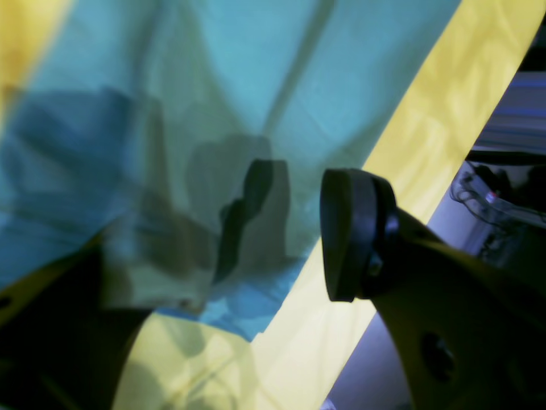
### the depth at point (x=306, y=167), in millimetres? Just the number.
163

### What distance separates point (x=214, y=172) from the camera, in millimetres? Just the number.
140

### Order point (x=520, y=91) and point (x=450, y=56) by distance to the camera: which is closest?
point (x=450, y=56)

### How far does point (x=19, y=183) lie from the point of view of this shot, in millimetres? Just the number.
107

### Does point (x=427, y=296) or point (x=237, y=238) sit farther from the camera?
point (x=237, y=238)

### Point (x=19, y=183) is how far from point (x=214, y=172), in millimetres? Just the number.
72

